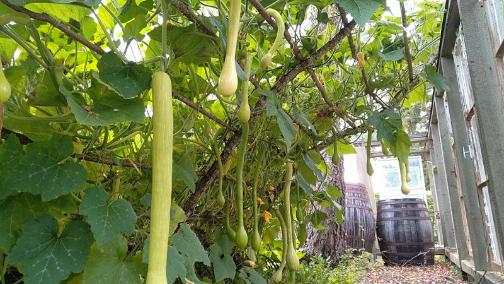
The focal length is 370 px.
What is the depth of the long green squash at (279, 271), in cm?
112.7
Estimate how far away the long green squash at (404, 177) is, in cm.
122.9
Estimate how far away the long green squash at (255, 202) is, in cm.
96.5
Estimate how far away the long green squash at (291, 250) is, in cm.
110.2
